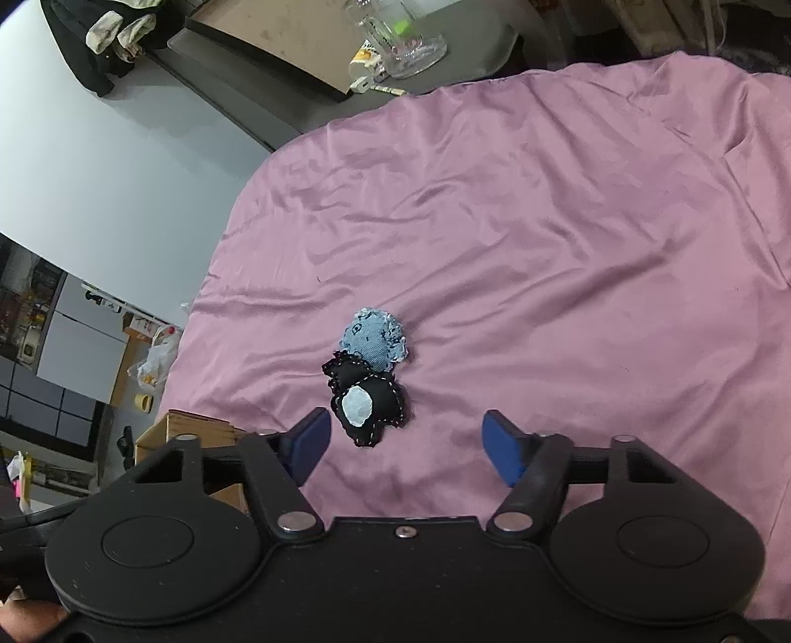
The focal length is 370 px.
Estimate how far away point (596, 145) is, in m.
0.24
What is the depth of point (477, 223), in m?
0.28
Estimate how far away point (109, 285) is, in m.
1.09
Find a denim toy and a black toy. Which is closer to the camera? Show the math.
Denim toy: at (378, 337), depth ≈ 28.0 cm
Black toy: at (369, 403), depth ≈ 24.9 cm
Depths: 24.9 < 28.0
Answer: black toy
